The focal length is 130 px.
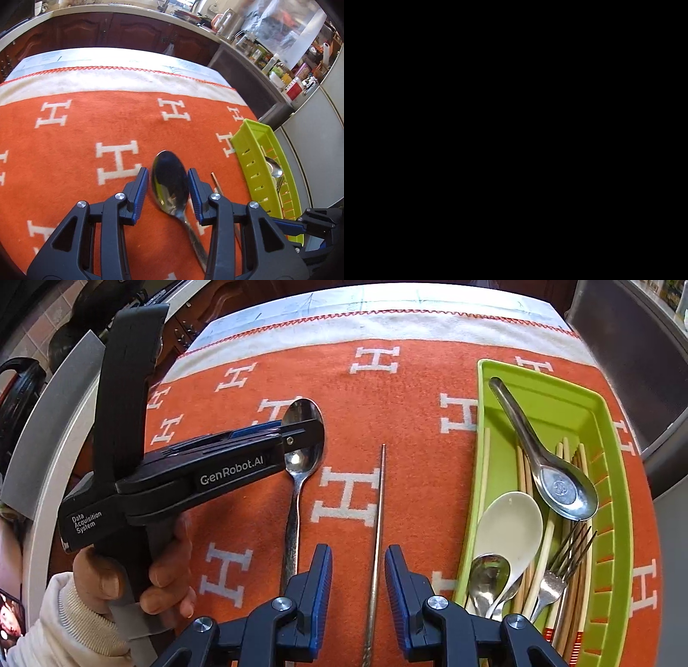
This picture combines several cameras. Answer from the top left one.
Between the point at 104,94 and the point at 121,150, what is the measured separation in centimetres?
9.0

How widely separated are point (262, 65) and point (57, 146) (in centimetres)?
109.8

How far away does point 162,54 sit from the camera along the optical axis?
2.400ft

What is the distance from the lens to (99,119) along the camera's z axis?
13.9 centimetres

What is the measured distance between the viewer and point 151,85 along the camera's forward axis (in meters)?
0.211

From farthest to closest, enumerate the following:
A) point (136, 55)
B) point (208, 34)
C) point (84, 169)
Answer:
point (208, 34), point (136, 55), point (84, 169)

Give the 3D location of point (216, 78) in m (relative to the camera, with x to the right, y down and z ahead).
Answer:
(0.157, -0.186, 0.382)

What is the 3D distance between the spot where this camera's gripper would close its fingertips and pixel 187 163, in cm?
3.0

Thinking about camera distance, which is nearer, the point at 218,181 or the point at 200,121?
the point at 218,181

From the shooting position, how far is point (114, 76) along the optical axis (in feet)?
0.630

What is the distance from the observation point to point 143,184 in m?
0.096

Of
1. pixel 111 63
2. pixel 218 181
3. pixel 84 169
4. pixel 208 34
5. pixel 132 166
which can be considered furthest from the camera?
pixel 208 34

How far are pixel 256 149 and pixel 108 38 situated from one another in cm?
79.7

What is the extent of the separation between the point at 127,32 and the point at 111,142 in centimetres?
72.1

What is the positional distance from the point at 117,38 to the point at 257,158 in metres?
0.800

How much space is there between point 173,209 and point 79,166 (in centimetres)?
9.4

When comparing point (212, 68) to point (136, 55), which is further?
point (212, 68)

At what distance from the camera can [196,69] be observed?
35.4cm

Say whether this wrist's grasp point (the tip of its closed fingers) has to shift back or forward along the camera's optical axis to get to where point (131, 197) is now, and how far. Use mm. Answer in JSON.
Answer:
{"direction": "back", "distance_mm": 53}

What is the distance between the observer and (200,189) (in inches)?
3.41

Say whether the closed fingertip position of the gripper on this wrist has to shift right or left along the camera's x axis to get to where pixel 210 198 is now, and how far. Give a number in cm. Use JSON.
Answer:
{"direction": "right", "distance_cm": 2.7}

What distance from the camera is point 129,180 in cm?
11.5

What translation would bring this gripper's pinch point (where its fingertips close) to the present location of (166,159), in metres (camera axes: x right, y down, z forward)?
(-0.001, -0.013, -0.012)

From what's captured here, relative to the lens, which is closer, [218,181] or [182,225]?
[182,225]

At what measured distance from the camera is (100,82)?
17.2 cm

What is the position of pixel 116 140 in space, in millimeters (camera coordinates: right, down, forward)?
(-55, 5, 133)

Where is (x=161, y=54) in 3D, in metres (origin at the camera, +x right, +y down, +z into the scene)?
(-0.020, -0.230, 0.329)
